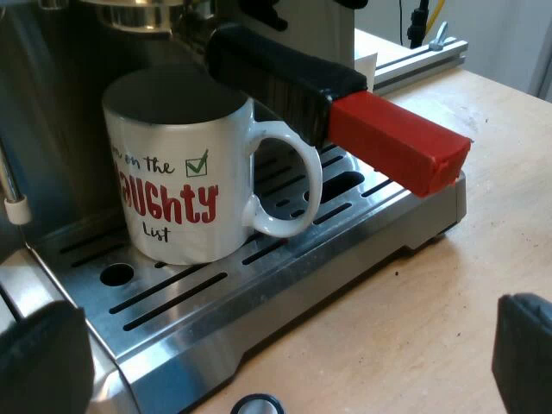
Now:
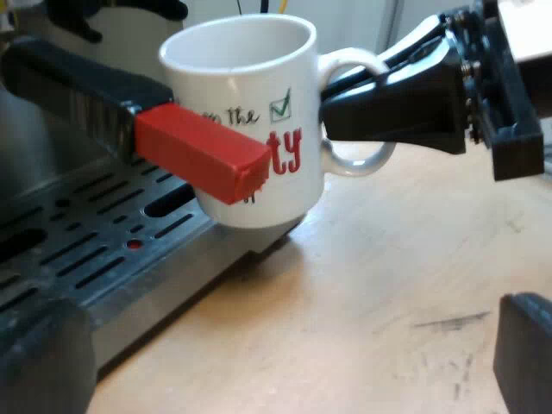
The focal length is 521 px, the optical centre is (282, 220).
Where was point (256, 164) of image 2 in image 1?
[455, 157]
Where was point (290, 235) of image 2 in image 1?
[445, 233]
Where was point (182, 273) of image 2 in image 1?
[339, 261]
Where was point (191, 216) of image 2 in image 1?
[349, 205]
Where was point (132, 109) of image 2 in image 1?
[329, 97]
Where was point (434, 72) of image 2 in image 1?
out of view
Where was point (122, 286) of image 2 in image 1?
[284, 268]
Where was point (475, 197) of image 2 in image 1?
out of view
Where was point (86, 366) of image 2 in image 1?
on the gripper
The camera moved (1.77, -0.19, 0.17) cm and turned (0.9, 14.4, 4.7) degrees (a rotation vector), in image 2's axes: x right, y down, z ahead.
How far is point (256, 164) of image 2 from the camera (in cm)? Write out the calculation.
Match in image 1: (455, 157)
Lens distortion: small
Without the rotation = (455, 157) rotated by (-0.9, -14.4, -4.7) degrees = (313, 160)
Shift in x = 313 - 256 = 57 px
Pixels from centre = 313 - 282 = 31 px
Depth = (focal length · move right - pixels from centre · move ahead) / shift = (521 · 1.77 - 31 · 0.17) / 57 = (922.17 - 5.27) / 57 = 916.9 / 57 = 16.1 cm
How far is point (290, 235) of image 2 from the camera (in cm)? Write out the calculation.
Match in image 1: (445, 233)
Lens distortion: small
Without the rotation = (445, 233) rotated by (-0.9, -14.4, -4.7) degrees = (310, 233)
Shift in x = 310 - 290 = 20 px
Pixels from centre = 310 - 282 = 28 px
Depth = (focal length · move right - pixels from centre · move ahead) / shift = (521 · 1.77 - 28 · 0.17) / 20 = (922.17 - 4.76) / 20 = 917.41 / 20 = 45.9 cm
